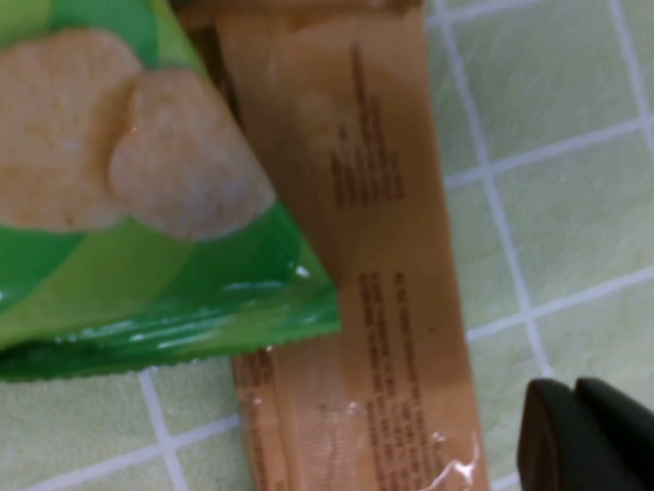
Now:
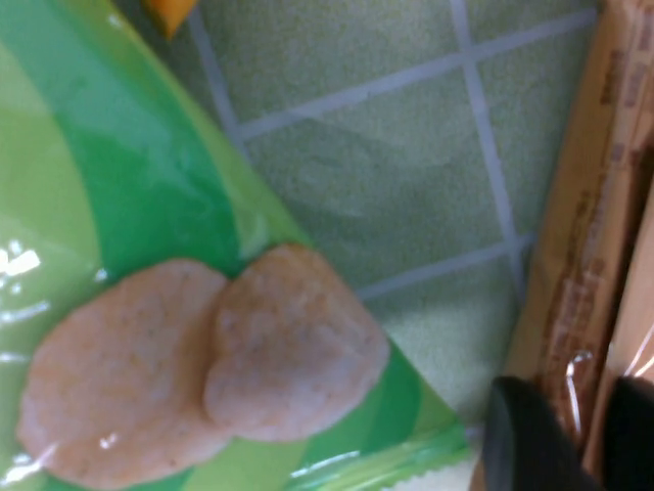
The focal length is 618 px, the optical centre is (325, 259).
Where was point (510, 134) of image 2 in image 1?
[485, 92]
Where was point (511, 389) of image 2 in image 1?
on the gripper
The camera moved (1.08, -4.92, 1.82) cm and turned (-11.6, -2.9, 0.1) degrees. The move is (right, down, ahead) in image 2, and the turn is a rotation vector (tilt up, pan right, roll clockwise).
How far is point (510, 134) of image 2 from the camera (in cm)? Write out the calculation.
Same point in image 1: (485, 92)
Lens distortion: small
Without the rotation = (485, 92) rotated by (11.6, 2.9, -0.1) degrees = (533, -56)
Shift in y = -56 - 134 = -190 px
Pixels from centre = -56 - 259 = -315 px
Depth = (focal length · move down - pixels from centre · move ahead) / shift = (618 · (-4.92) - (-315) · 1.82) / (-190) = (-3040.56 - (-573.3)) / (-190) = -2467.26 / (-190) = 13.0 cm
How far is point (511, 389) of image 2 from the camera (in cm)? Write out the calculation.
Same point in image 1: it moves with the camera, so can't triangulate
Depth by eye ≈ 10.9 cm
